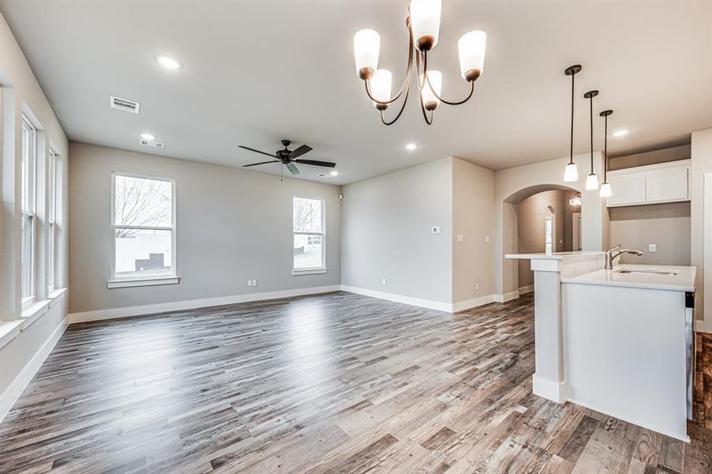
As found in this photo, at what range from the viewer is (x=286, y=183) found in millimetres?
6844

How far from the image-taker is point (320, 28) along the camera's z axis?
7.02ft

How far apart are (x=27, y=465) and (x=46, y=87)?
3.28 meters

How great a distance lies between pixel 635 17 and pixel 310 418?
3534 mm

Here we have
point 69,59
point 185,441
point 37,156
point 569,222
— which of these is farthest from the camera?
point 569,222

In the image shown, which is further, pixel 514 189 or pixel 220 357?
pixel 514 189

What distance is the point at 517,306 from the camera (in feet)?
18.8

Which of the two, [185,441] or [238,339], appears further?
[238,339]

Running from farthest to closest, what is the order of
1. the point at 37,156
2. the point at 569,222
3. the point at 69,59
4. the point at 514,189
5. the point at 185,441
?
the point at 569,222 → the point at 514,189 → the point at 37,156 → the point at 69,59 → the point at 185,441

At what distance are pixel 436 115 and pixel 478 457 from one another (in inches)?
131

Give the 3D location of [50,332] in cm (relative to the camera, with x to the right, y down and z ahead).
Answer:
(-347, 108, 342)

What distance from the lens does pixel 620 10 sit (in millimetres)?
1978

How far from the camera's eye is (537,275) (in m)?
2.48

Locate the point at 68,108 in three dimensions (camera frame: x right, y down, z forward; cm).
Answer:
(-331, -148, 345)

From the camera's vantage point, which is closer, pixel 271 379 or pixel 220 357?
pixel 271 379

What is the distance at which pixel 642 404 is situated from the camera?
2029 millimetres

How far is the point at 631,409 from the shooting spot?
2.07 metres

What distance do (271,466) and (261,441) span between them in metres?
0.25

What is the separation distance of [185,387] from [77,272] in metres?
3.61

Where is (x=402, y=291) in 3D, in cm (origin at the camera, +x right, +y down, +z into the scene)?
(96, 112, 612)

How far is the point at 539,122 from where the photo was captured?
378cm

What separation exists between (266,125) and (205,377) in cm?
297

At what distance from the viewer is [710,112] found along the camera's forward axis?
3.50 m
